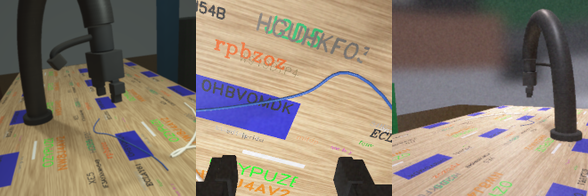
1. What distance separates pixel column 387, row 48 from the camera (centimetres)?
approx. 20.4 centimeters
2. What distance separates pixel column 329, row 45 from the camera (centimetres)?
approx. 20.0 centimeters
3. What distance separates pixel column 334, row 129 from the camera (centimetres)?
approx. 24.7 centimeters
